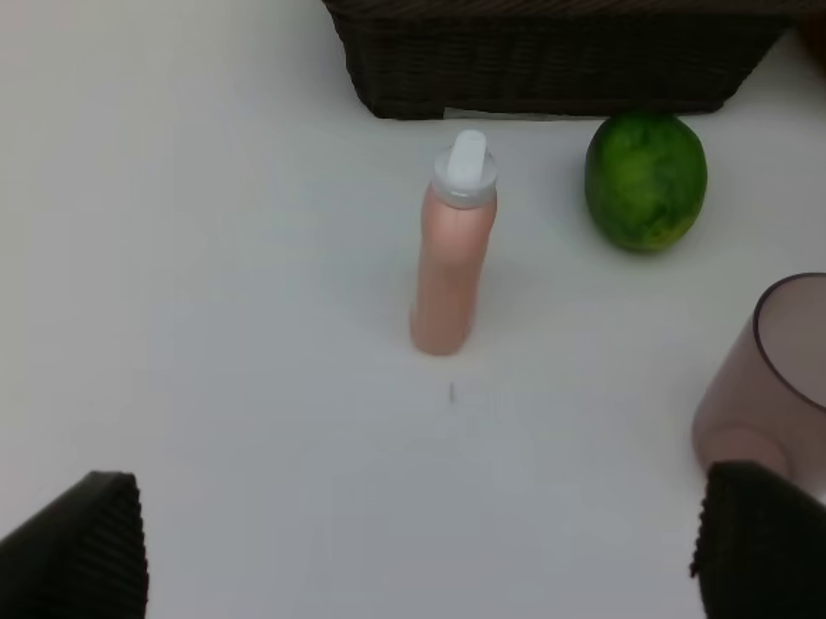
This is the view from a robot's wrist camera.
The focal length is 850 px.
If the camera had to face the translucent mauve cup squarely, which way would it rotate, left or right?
right
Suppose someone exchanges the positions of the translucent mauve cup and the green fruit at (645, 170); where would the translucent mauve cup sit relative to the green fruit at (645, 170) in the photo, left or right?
left
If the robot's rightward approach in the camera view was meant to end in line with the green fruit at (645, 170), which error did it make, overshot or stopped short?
stopped short
